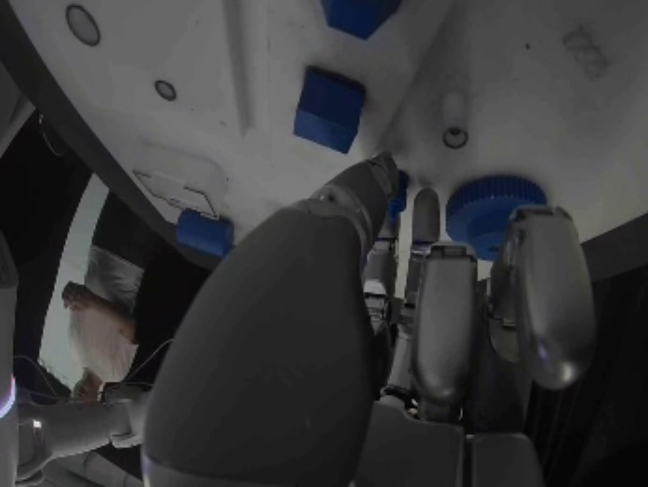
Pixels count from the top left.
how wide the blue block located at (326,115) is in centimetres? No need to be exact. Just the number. 2
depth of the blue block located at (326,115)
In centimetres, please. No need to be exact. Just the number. 8
